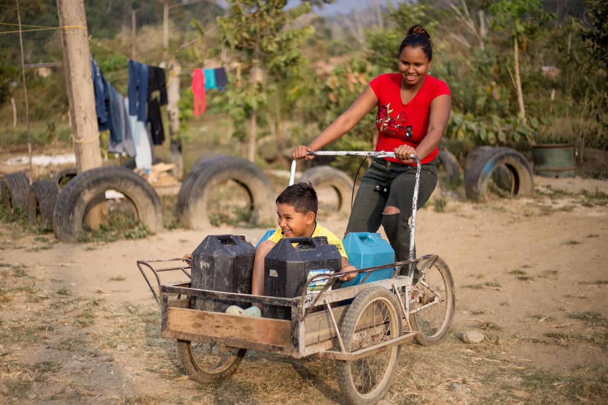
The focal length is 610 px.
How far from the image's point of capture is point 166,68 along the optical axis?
12.1 m

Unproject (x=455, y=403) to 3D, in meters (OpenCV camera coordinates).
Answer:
(0.89, 1.18, 3.61)

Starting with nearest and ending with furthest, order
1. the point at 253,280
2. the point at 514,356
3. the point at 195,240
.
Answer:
the point at 253,280 → the point at 514,356 → the point at 195,240

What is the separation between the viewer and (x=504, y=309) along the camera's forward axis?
567cm

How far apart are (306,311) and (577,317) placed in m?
3.21

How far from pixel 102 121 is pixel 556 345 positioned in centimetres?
820

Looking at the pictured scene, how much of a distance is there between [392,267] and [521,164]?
27.6ft

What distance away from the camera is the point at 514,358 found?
4.43 metres

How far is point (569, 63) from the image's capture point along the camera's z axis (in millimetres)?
17562

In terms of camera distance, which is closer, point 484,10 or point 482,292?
point 482,292

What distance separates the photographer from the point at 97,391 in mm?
3689

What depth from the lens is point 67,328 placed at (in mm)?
4898

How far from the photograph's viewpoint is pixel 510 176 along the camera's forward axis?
39.3 ft

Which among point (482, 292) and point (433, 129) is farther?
point (482, 292)

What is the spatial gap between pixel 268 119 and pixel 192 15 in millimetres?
19047

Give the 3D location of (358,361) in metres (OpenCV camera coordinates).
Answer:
(0.35, 1.02, 3.93)

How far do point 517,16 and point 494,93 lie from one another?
1907 millimetres

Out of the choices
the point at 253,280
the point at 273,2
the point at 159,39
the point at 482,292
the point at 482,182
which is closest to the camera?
the point at 253,280

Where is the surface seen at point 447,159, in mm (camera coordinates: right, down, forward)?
(3133, -938, 13367)

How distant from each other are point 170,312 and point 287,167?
14631mm

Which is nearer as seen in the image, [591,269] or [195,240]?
[591,269]

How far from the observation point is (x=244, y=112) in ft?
48.6

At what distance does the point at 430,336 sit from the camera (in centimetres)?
478
